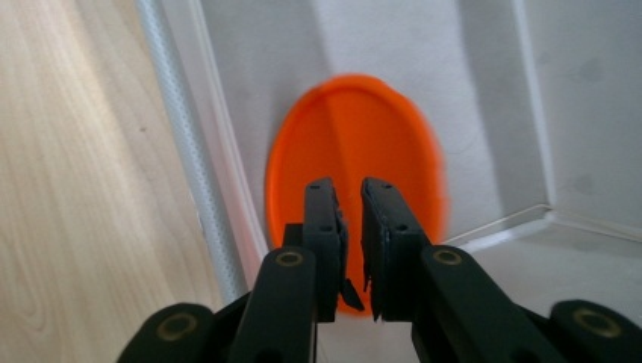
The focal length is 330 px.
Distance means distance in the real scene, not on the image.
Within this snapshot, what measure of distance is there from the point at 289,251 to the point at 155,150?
8.73 inches

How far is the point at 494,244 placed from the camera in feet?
0.985

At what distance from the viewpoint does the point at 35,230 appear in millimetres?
247

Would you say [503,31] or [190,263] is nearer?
[190,263]

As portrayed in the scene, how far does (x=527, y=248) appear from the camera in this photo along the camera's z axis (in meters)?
0.283

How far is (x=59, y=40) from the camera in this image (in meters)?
0.239

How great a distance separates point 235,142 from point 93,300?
0.168 meters

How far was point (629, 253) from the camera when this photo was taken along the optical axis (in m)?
0.233

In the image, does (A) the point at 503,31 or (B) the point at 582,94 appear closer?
(B) the point at 582,94

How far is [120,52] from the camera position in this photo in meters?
0.246

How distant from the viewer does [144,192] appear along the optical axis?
25.6 cm

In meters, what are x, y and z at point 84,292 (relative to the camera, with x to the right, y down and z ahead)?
(-0.186, 0.088, 0.257)

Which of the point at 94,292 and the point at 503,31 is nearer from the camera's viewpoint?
the point at 94,292

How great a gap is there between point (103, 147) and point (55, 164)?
37 millimetres

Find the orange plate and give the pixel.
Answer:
[379,136]

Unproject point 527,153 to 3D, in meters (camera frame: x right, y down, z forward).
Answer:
(0.190, -0.025, 0.300)

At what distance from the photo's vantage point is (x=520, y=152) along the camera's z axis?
0.299 metres

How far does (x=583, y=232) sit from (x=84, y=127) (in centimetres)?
40.9
